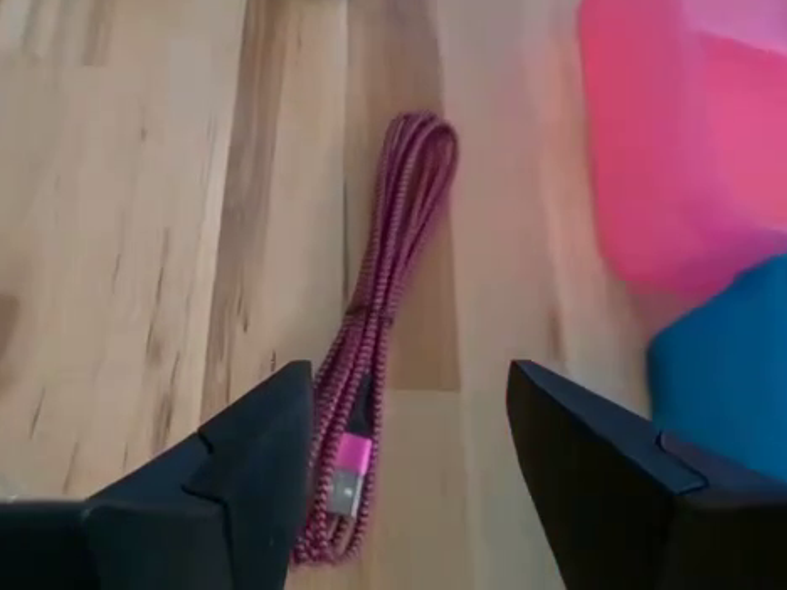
Using the blue bin at column 772, row 363 as the baseline, is the pink bin at column 739, row 71 farther from the camera or closer to it?
1) farther
2) closer
1)
Left or right: which lateral move takes the gripper away from the blue bin at column 772, row 363?
1) left
2) right
1)
Keeping the pink bin at column 739, row 71 still, would the gripper need to go left to be in line with it?
1) No
2) Yes
1)
Tell me whether the pink bin at column 739, row 71 needs to go down or up in the image to reach the blue bin at column 772, row 363.
1) down
2) up
1)
